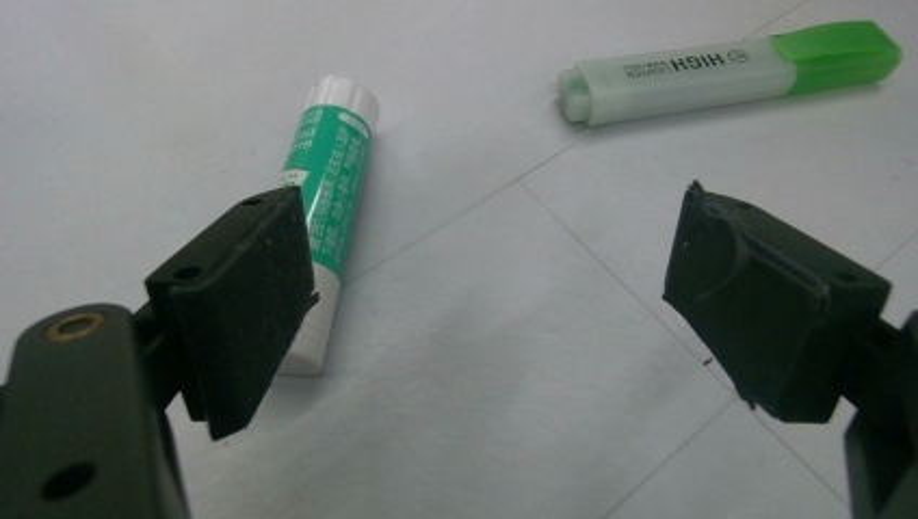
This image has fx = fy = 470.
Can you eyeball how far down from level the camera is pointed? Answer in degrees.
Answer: 61
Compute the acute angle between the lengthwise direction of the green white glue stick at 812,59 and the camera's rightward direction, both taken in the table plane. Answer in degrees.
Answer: 9
